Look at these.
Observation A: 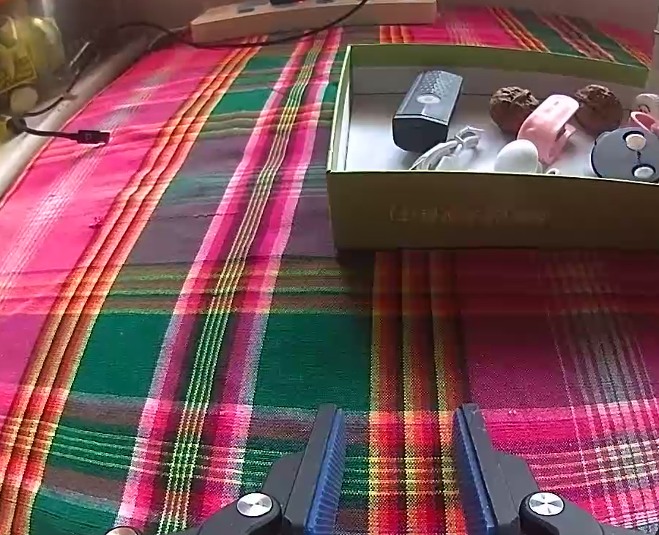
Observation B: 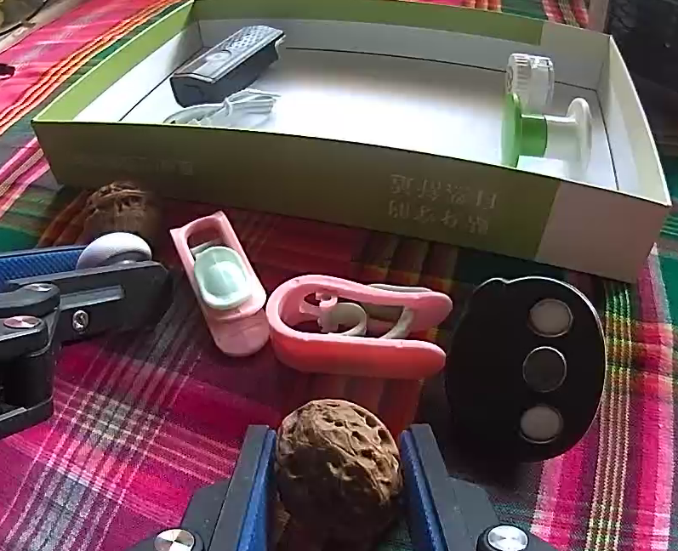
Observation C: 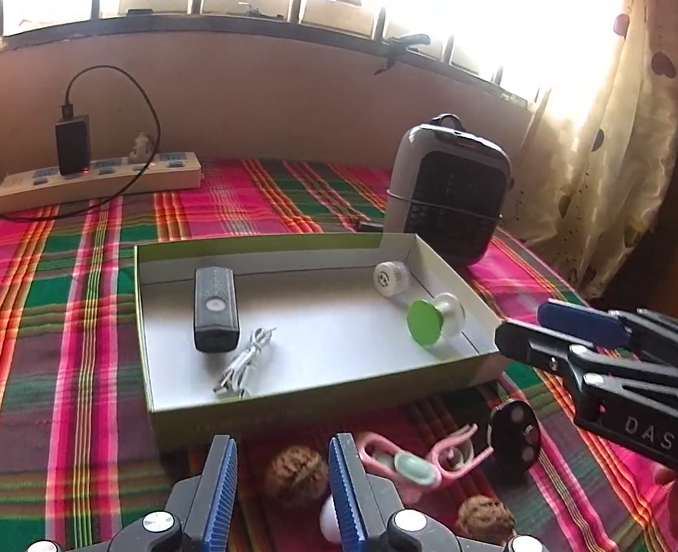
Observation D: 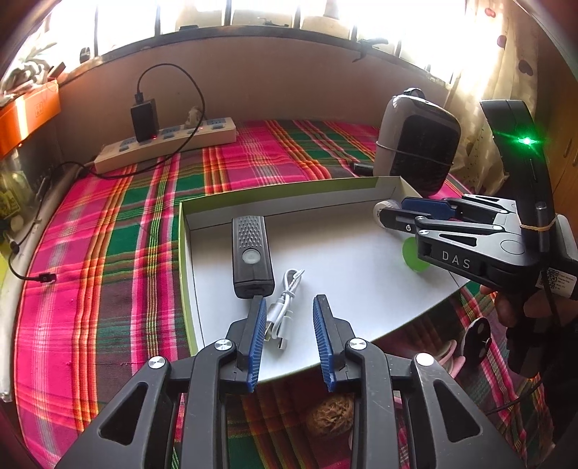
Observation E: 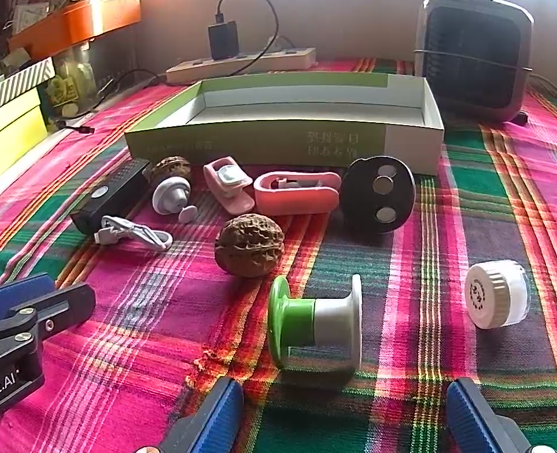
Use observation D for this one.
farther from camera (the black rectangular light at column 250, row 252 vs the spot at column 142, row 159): spot at column 142, row 159
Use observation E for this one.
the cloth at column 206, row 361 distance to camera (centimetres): 13.3
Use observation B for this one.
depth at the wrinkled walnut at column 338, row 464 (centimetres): 9.8
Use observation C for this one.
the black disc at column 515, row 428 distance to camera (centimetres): 20.9
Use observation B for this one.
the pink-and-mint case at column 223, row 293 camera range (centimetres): 13.5
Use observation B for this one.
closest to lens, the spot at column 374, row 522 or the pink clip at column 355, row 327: spot at column 374, row 522
